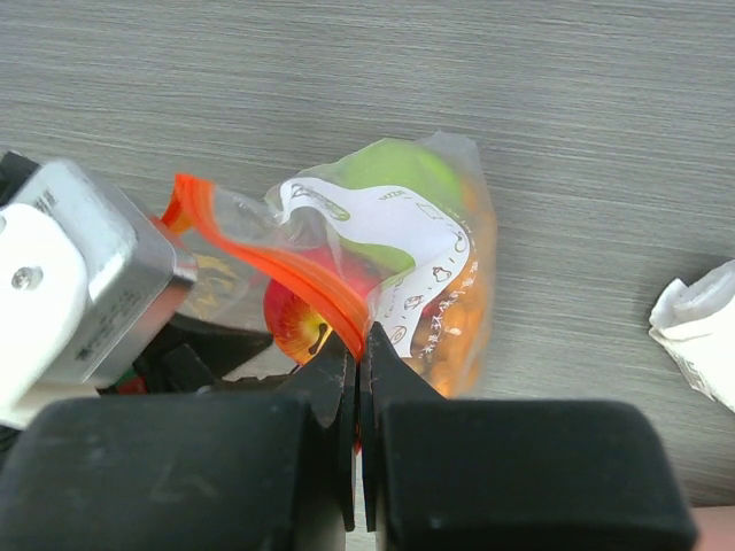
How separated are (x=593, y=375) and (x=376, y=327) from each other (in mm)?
292

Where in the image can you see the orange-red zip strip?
[287, 276]

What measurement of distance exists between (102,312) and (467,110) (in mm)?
334

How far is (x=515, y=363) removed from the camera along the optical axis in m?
0.361

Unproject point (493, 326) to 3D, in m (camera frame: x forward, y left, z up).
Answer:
(0.363, -0.100, -0.042)

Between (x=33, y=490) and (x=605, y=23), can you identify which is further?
(x=605, y=23)

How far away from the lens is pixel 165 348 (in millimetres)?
180

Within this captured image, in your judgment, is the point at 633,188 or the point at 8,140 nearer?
the point at 633,188

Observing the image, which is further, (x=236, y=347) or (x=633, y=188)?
(x=633, y=188)

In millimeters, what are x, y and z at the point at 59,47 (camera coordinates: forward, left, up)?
(408, 284, 209)

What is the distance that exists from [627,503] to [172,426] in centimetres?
3.3

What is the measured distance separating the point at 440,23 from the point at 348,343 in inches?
13.85

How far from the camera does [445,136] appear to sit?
37.0cm

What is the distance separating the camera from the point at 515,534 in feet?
0.097

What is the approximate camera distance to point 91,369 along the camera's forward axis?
11.9 centimetres

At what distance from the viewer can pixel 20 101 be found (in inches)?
16.18

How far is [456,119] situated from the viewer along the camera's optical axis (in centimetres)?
37.0

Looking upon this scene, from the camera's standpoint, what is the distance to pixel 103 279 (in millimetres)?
98
